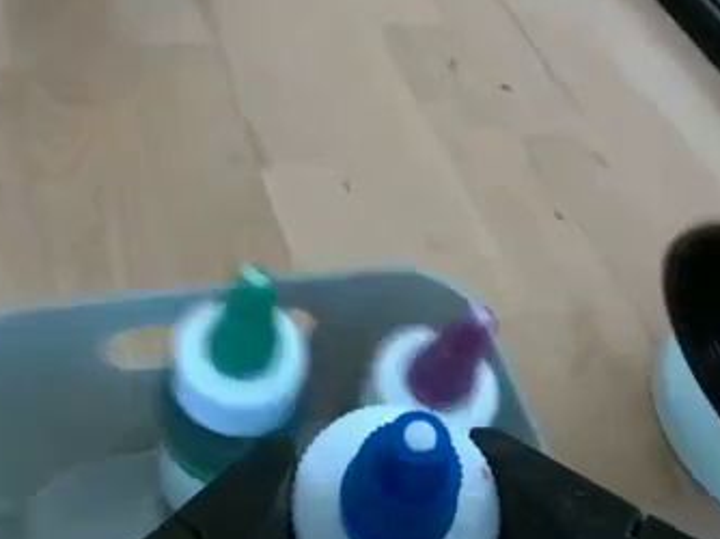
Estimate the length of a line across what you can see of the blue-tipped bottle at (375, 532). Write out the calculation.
Actual size ≈ 2.5 cm
Endpoints: (296, 532), (496, 532)
Size in pixels = 496 - 296 = 200 px
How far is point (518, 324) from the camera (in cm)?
29.0
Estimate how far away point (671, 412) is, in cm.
27.2
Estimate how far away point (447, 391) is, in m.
0.141
